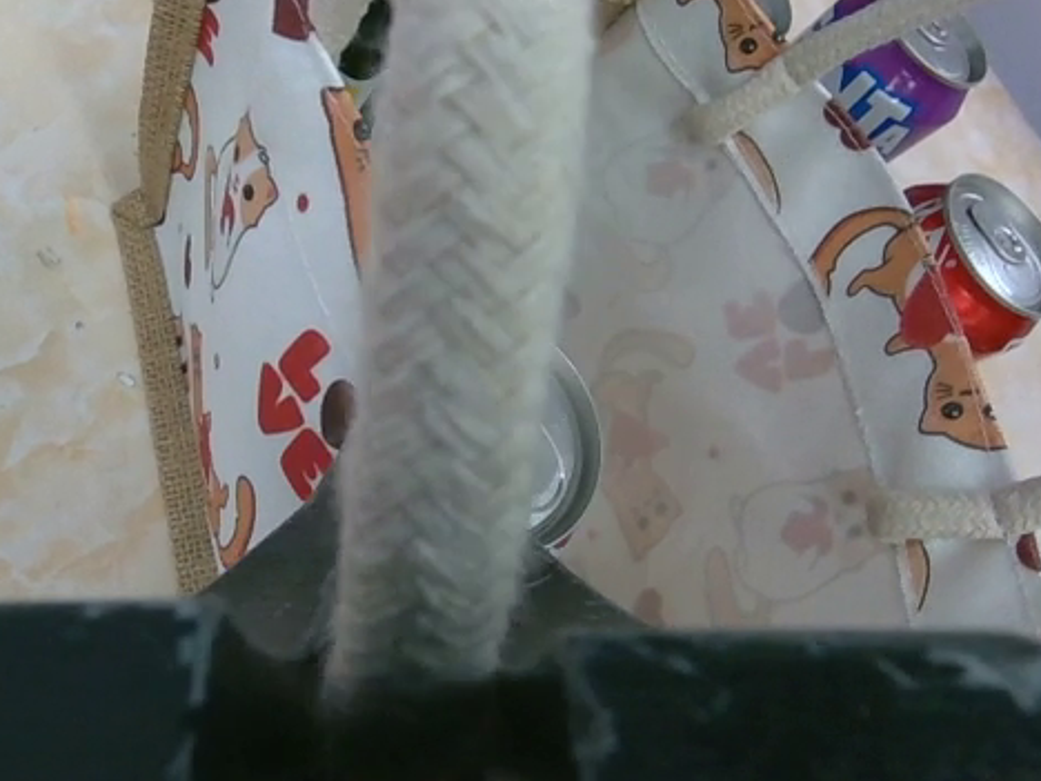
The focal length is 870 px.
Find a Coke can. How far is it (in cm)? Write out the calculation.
Location: (995, 254)
Edges: (963, 176), (1026, 335)
Apparent span = sqrt((1026 - 963)**2 + (335 - 176)**2) = 171 px
Actual span ~ 5.7 cm
Distance = focal length * actual span / apparent span = 870 * 5.7 / 171 = 29.0 cm
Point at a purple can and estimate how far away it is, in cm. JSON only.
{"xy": [901, 92], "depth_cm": 32.2}
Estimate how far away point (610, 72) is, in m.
0.248
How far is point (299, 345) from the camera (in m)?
0.168
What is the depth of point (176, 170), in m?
0.232
